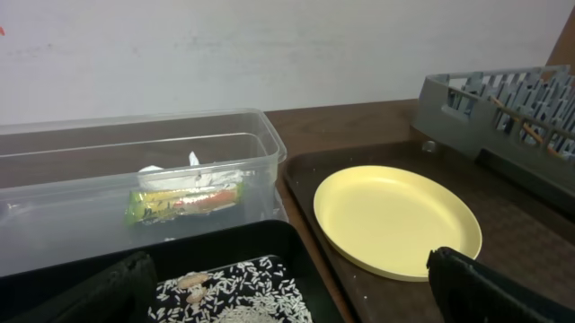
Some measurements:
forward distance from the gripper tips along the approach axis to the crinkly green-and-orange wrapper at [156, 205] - 143 mm
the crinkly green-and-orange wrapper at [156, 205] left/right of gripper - Left
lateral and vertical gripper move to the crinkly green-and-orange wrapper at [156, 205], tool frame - 118 mm to the left and 76 mm down
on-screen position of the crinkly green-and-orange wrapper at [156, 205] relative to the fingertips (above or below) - Above
